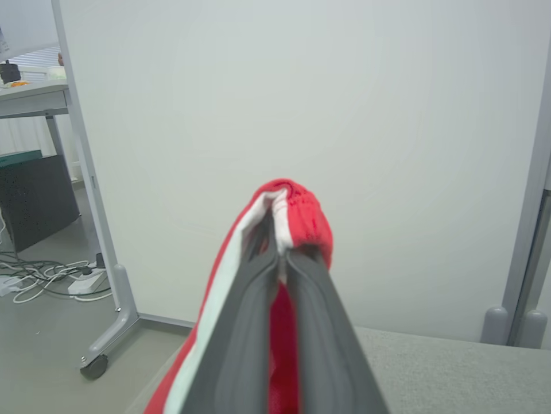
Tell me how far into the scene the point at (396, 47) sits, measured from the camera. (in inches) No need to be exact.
18 in
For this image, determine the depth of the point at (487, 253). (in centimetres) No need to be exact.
53 cm
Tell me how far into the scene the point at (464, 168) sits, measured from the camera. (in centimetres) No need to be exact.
49 cm
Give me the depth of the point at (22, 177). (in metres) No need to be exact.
1.44 m
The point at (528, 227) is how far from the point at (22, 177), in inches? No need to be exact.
79 in
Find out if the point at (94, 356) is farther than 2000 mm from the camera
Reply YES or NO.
NO
